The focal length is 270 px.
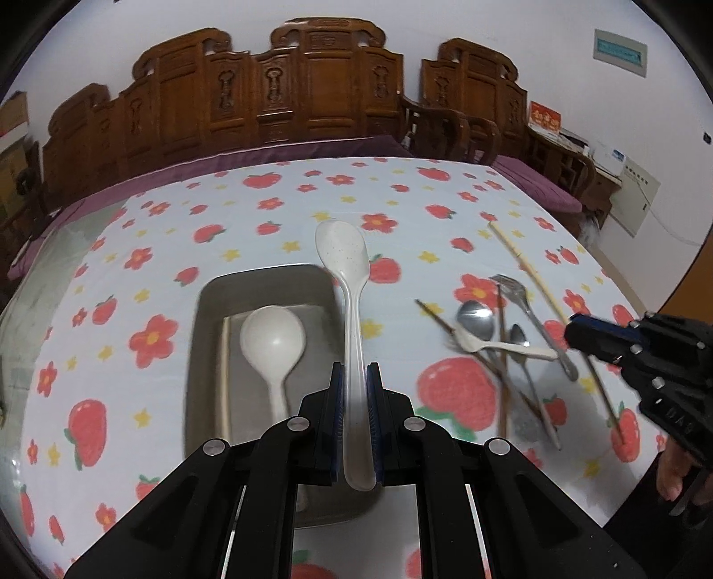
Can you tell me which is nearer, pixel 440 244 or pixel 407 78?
pixel 440 244

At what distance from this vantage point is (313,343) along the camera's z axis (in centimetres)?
25.4

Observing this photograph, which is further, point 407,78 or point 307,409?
point 407,78

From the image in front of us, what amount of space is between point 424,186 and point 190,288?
0.466 metres

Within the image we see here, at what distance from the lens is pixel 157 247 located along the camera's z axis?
347 millimetres

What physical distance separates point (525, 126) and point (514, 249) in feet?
4.718

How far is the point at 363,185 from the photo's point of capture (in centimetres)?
49.2

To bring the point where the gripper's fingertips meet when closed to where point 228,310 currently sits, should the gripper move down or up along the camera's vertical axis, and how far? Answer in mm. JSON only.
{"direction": "up", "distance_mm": 27}

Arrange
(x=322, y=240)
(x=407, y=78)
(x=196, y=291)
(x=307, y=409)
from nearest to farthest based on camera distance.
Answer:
(x=307, y=409) → (x=322, y=240) → (x=196, y=291) → (x=407, y=78)

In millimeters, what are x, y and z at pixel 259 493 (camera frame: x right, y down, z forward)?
(-23, 45, 51)

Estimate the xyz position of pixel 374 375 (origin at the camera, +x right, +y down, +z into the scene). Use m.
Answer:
(0.008, 0.030, 0.111)

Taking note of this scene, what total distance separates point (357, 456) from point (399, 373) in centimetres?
13.7

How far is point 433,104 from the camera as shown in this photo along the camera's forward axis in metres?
1.072

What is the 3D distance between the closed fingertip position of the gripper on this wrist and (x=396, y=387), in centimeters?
11.3

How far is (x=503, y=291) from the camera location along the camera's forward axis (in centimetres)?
31.8

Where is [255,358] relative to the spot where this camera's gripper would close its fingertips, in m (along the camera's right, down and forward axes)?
(-0.085, 0.012, 0.088)

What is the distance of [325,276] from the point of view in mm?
246

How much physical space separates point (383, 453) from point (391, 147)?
119.6 cm

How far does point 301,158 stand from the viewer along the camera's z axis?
89.4 centimetres

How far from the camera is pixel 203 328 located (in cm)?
21.3

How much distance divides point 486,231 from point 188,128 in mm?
1286

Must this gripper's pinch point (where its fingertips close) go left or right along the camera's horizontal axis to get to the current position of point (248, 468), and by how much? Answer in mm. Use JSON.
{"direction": "left", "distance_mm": 32}

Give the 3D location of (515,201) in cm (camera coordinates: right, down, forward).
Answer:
(37.0, -23.5, 52.7)

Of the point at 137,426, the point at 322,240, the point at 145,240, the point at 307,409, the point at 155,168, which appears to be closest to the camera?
the point at 307,409

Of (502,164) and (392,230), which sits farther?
(502,164)

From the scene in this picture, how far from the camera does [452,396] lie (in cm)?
22.5
